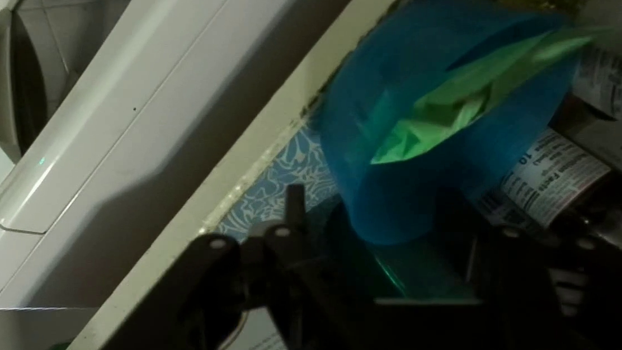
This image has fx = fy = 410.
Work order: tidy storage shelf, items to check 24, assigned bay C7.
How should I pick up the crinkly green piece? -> Pinch it gently, as it looks thin
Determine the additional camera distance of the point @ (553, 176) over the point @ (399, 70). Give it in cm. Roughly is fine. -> 7 centimeters
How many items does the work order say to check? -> 24 items
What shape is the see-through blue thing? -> Rounded, with curved sides
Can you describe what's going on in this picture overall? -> A dark gripper reaches into a dim, cluttered space with a patterned blue surface. A translucent blue item with something crinkled and green in or over it sits near dark items with printed labels. A pale, smooth panel runs diagonally along the left side.
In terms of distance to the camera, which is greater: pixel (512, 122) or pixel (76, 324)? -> pixel (76, 324)
